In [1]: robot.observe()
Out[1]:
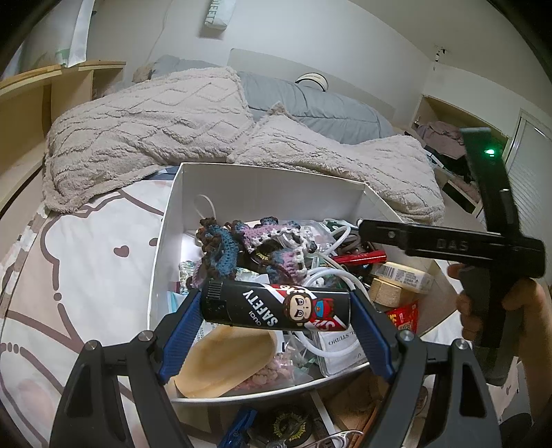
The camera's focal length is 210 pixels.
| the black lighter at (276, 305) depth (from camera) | 10 cm |
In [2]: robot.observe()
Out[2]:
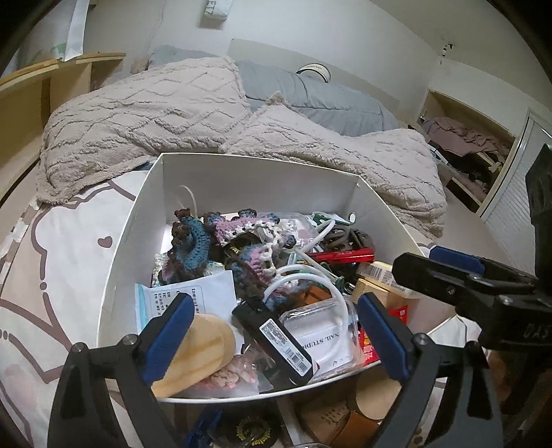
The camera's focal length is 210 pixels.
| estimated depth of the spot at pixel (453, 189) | 102 cm |
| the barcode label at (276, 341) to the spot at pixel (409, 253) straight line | 11 cm |
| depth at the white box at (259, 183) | 29 cm |
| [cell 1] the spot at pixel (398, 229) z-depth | 13 cm |
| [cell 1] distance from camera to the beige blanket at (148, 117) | 39 cm |
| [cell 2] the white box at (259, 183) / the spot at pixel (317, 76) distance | 80 cm |
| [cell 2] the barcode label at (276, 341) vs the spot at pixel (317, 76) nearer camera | the barcode label at (276, 341) |
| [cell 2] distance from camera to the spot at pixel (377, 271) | 21 cm |
